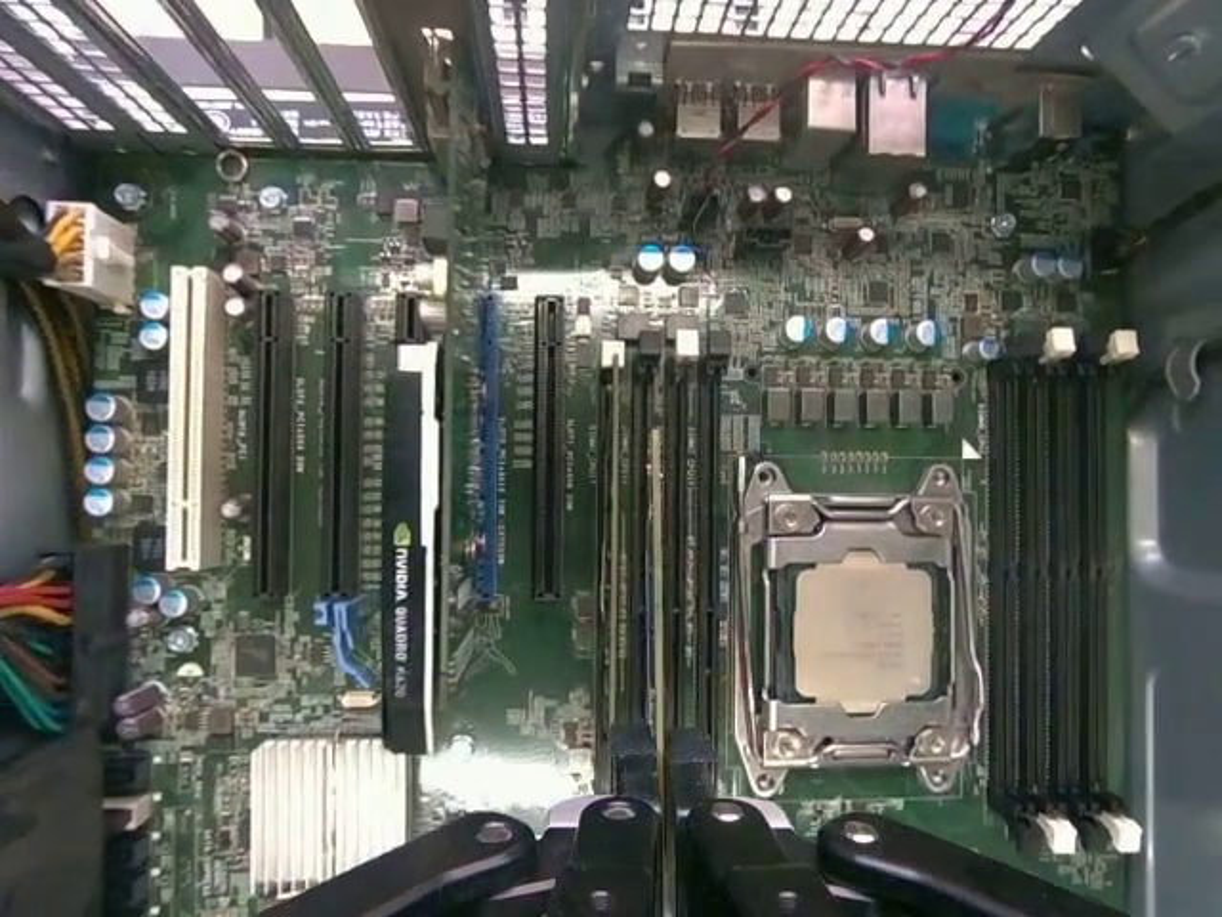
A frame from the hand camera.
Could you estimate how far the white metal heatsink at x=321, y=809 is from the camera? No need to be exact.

214 millimetres.

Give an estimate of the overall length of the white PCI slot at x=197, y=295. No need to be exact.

84 millimetres.

